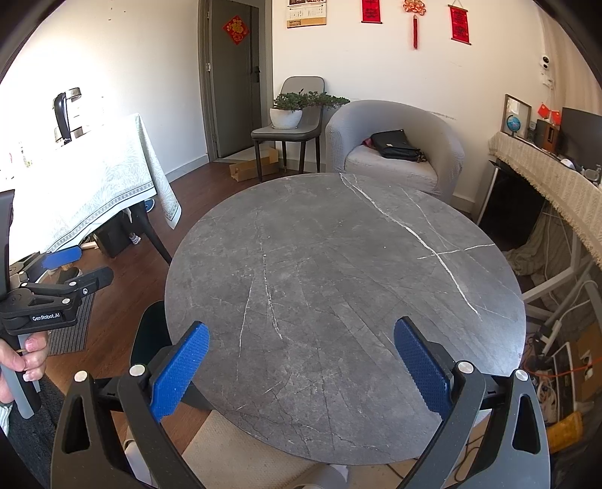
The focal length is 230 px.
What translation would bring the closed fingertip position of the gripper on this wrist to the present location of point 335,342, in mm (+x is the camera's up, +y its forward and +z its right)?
(-38, 53, 28)

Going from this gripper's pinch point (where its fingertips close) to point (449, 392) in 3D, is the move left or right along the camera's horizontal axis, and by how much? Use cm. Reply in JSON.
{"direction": "right", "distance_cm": 4.9}

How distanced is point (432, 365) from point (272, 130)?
1559 mm

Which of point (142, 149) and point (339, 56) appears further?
point (339, 56)

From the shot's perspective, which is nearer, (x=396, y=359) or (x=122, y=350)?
(x=396, y=359)

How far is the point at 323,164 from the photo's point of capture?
69.23 inches

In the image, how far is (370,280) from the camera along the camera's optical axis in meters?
0.236

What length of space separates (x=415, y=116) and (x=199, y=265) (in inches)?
59.59

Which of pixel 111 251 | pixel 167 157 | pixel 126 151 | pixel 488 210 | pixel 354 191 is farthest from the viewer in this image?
pixel 167 157

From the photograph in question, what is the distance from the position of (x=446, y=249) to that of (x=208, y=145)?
253.4 centimetres

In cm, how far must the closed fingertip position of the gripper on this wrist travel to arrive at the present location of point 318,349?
6.5

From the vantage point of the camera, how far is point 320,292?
0.737 ft

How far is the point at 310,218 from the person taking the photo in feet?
1.082

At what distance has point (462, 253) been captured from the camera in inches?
10.51

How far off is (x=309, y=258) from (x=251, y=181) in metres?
1.649

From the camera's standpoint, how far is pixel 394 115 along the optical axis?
121.5cm

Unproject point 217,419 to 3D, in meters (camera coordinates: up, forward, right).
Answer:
(-0.475, 0.503, -0.238)

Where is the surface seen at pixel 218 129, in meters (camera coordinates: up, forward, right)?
(1.343, 2.129, -0.892)

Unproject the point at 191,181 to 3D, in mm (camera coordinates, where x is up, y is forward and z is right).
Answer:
(650, 1857, -988)

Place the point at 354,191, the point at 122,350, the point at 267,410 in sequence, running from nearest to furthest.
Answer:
the point at 267,410 < the point at 354,191 < the point at 122,350

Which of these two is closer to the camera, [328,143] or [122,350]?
[122,350]

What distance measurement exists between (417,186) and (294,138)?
76.0cm

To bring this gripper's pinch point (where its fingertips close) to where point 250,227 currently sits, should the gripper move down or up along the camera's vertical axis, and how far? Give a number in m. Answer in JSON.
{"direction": "up", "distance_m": 0.072}

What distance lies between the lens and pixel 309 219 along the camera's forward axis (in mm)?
326

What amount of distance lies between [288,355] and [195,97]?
98.93 inches

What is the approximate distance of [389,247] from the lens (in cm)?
27.7

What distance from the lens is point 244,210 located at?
35.0 cm
